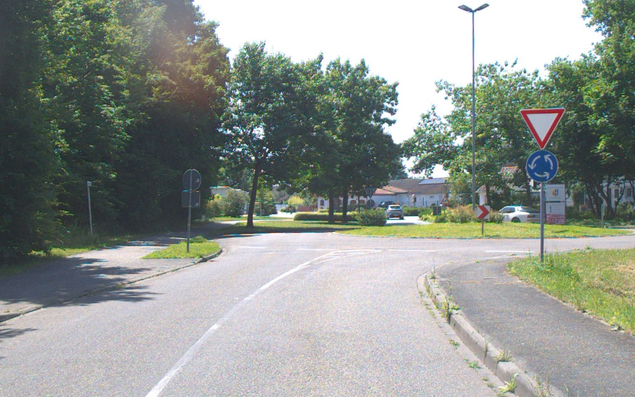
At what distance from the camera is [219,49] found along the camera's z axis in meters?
53.1

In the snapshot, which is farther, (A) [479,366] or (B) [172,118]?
(B) [172,118]

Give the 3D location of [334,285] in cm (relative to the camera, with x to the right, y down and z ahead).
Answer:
(32, 160, 1467)

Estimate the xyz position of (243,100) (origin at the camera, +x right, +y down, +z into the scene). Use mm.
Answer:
(-4394, -5557, 45050)

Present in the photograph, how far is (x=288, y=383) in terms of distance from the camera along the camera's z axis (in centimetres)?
678

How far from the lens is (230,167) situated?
48326 millimetres

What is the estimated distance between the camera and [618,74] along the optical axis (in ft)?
146

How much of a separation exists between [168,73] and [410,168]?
92.8ft

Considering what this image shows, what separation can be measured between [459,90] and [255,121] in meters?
23.8

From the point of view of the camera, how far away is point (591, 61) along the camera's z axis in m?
50.8

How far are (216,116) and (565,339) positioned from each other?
3821cm

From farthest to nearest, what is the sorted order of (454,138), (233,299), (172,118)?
(454,138), (172,118), (233,299)

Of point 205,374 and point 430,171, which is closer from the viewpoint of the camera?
point 205,374

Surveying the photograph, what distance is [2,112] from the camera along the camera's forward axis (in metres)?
19.6

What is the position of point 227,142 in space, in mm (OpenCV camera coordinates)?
(-5115, -3026, 42888)

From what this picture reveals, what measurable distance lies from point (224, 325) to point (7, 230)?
39.1ft

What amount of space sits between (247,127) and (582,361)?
36059mm

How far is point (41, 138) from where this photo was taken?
779 inches

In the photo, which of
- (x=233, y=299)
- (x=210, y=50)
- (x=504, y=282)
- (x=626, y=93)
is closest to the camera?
(x=233, y=299)

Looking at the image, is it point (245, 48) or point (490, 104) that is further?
point (490, 104)

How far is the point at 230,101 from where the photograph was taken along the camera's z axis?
4776cm

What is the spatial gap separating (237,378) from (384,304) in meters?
5.50

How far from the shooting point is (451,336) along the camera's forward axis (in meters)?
9.20
